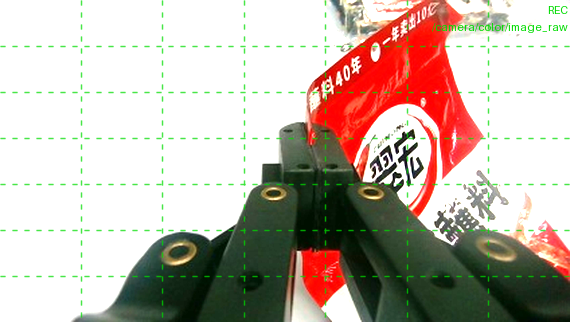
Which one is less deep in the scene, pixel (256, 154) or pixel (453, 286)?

pixel (453, 286)

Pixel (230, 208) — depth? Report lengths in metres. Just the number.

0.171

